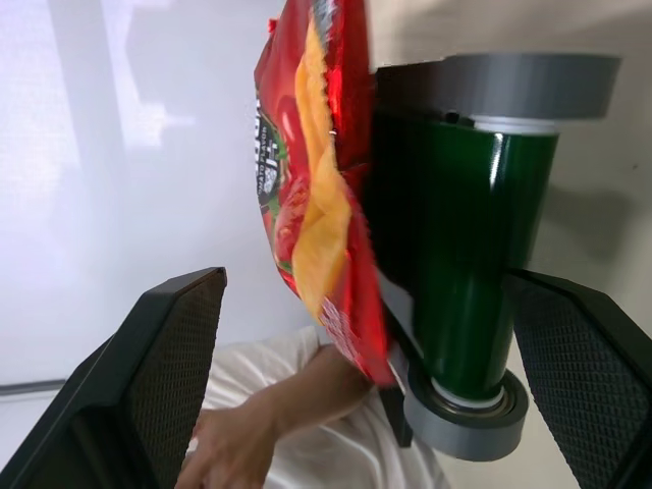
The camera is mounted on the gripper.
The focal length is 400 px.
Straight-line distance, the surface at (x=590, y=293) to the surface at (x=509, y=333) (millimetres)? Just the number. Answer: 43
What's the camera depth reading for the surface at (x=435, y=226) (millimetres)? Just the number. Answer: 106
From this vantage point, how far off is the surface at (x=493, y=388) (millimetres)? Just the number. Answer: 125
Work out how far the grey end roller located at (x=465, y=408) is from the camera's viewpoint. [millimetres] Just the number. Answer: 125
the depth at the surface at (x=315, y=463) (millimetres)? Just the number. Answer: 548
